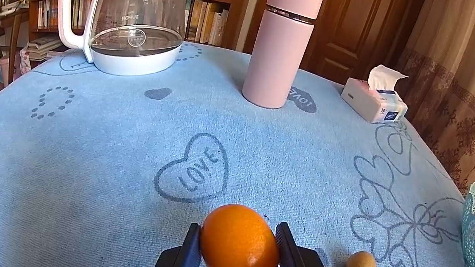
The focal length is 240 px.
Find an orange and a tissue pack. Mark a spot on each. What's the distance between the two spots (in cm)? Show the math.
Orange: at (238, 241), depth ≈ 10.0 cm
Tissue pack: at (382, 105), depth ≈ 35.1 cm
Gap across the image ≈ 28.6 cm
Depth gap = 35.1 - 10.0 = 25.1 cm
Distance = sqrt(gap across the image^2 + depth gap^2) = sqrt(28.6^2 + 25.1^2) = 38.1 cm
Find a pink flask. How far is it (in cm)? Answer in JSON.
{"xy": [287, 23], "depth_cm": 23.0}
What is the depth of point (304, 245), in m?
0.171
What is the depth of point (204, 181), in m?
0.191
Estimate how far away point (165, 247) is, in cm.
14.2
